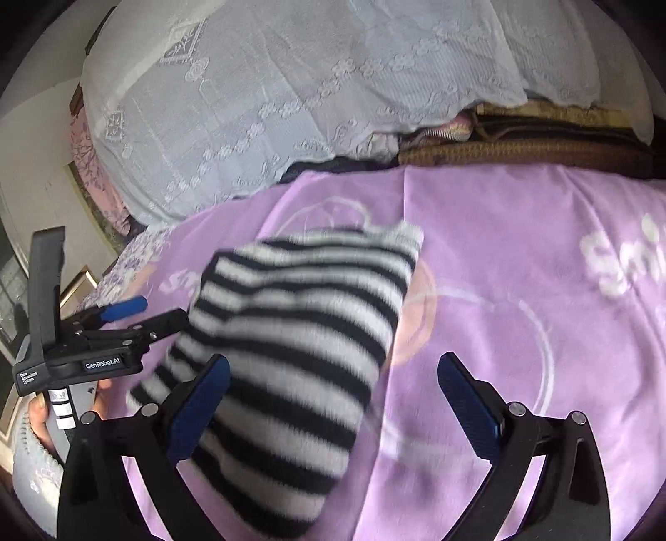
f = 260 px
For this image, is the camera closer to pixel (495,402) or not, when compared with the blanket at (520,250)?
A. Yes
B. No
A.
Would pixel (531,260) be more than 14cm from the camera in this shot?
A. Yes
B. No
A.
